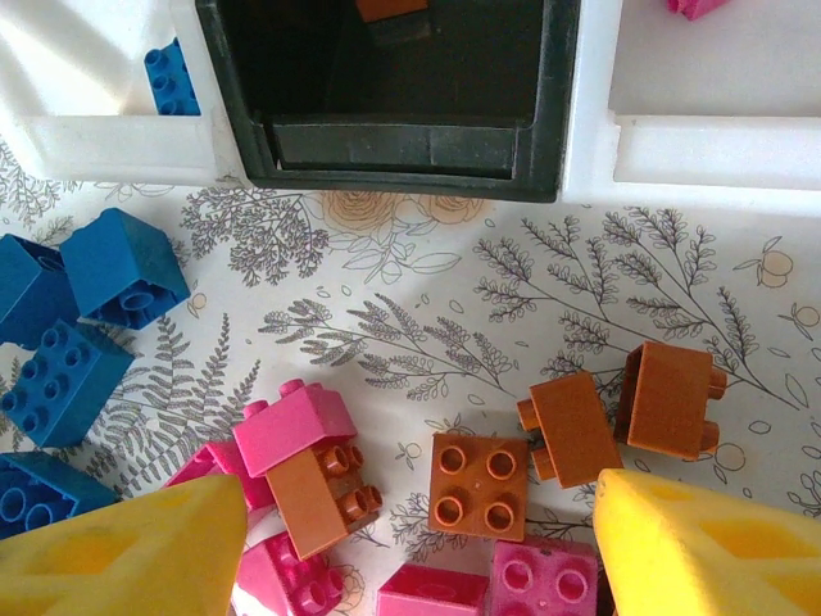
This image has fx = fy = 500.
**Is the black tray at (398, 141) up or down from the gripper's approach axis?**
Up

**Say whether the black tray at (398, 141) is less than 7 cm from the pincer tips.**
No

